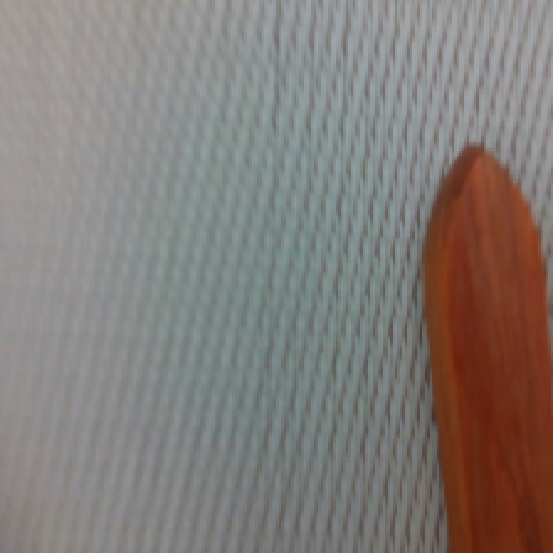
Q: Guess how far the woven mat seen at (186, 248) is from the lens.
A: 99 mm.
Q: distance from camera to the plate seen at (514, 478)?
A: Not found.
